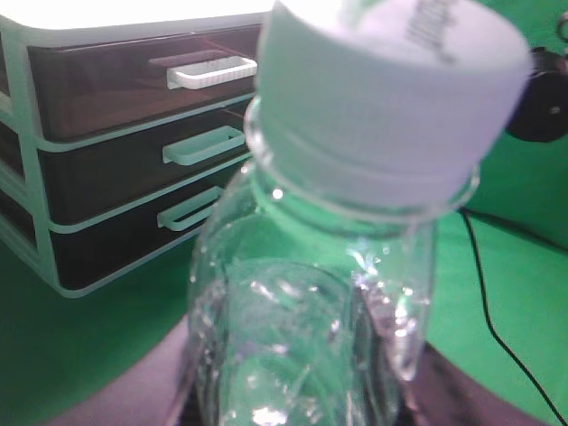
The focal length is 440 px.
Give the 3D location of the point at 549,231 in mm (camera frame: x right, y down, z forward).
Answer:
(428, 30, 723)

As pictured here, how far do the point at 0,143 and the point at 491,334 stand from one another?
0.59 m

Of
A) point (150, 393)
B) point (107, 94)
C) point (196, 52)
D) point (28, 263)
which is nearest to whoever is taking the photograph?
point (150, 393)

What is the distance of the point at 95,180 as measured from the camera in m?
0.44

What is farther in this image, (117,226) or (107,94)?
(117,226)

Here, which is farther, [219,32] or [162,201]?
[162,201]

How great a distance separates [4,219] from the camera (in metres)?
0.54

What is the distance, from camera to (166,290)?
53.0 centimetres

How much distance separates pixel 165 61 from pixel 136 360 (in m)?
0.30

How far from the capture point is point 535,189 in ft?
2.29

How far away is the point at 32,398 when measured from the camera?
40.4 centimetres

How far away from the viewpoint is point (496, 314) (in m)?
0.57

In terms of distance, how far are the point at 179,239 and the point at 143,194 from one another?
0.358 feet

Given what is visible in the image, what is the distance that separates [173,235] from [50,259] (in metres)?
0.15

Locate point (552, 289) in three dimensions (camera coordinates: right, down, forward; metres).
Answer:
(0.380, 0.108, 0.637)

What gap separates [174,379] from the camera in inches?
2.89

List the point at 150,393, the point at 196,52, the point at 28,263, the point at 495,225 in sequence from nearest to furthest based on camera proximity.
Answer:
the point at 150,393, the point at 196,52, the point at 28,263, the point at 495,225

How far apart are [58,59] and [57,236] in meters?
0.18

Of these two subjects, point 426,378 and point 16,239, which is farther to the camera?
point 16,239

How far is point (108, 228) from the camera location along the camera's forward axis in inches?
19.14

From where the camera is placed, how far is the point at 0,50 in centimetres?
37.2

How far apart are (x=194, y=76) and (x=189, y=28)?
0.148 feet

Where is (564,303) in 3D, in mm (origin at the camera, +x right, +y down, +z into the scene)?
(384, 124, 615)
